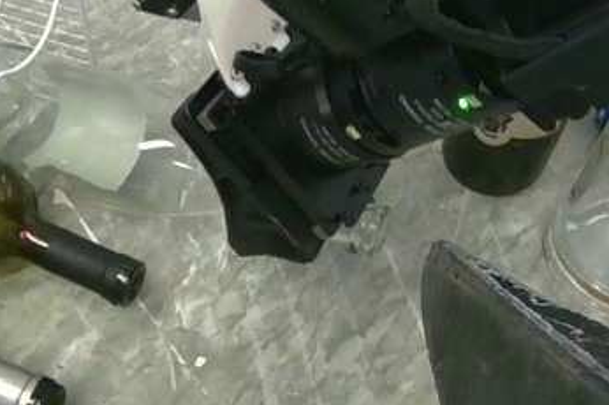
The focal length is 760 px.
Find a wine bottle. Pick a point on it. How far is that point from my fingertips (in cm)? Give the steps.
Where the fingertips would meet: pixel (199, 249), depth ≈ 14.9 cm
Wine bottle: pixel (498, 154), depth ≈ 50.3 cm
Forward = object depth − fingertip depth = 50.3 − 14.9 = 35.4 cm
Right of the fingertips ≈ 18.4 cm
Down from the fingertips ≈ -2.1 cm
Total distance = √(forward² + right² + down²) = √(35.4² + 18.4² + (-2.1)²) = 40.0 cm
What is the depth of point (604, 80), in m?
0.245
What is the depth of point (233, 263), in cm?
51.0
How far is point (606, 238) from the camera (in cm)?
44.0
